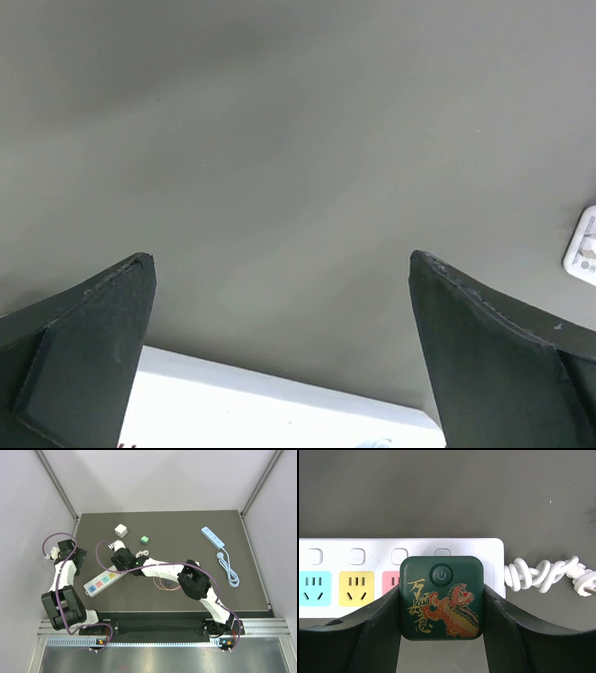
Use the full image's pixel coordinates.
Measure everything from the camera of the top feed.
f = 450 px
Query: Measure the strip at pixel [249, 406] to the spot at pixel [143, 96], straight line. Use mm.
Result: 170 millimeters
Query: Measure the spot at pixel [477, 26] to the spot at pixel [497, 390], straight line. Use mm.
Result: 235 millimeters
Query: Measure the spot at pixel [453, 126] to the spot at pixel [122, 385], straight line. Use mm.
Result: 236 millimeters
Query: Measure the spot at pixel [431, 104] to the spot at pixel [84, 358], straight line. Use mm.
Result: 231 millimeters
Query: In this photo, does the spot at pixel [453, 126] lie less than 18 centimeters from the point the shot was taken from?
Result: no
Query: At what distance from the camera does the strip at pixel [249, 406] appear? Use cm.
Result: 24.6 centimeters
